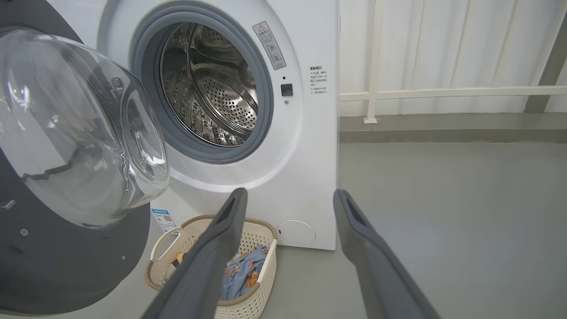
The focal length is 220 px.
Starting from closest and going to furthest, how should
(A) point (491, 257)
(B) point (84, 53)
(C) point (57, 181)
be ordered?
1. (C) point (57, 181)
2. (B) point (84, 53)
3. (A) point (491, 257)

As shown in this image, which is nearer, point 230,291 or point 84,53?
point 84,53

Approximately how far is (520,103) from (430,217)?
3.300 ft

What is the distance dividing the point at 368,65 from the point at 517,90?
720 millimetres

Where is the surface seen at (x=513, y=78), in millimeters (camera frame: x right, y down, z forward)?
(1108, -378, 989)

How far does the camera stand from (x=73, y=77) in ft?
0.840

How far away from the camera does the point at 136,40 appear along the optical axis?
0.429 meters

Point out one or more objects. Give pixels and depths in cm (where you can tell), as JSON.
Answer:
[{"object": "basket", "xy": [257, 305], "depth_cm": 43.6}, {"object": "door glass", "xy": [79, 132]}, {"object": "drum", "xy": [208, 88], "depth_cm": 78.8}]

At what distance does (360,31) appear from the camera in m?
1.058

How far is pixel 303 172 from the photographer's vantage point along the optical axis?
481mm

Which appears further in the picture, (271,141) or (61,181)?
(271,141)

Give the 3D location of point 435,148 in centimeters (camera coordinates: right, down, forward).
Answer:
(76.4, -4.8, 107.5)

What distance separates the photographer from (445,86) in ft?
3.632

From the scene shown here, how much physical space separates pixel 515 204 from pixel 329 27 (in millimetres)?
862

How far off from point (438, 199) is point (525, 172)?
1.408 feet

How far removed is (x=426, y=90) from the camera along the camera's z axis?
1.118 m

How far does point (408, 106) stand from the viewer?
1249 millimetres

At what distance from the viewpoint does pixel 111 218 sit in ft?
0.973
